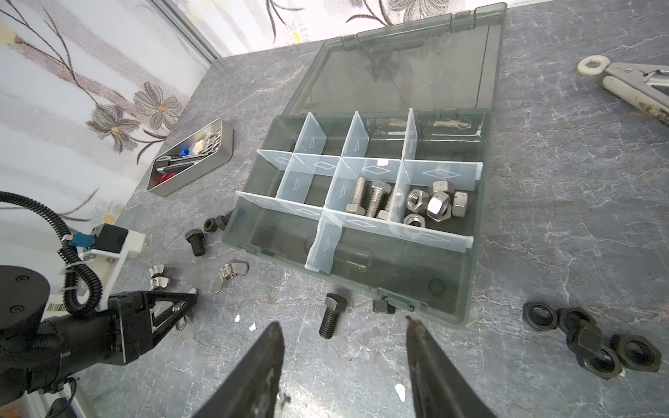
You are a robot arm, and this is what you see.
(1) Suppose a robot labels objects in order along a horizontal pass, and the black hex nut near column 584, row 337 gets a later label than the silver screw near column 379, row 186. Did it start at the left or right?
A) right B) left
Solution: B
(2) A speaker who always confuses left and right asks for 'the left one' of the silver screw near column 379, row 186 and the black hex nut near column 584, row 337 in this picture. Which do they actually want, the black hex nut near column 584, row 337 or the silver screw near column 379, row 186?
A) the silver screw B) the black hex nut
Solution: B
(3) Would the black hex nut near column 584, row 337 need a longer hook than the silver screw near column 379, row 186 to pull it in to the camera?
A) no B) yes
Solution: A
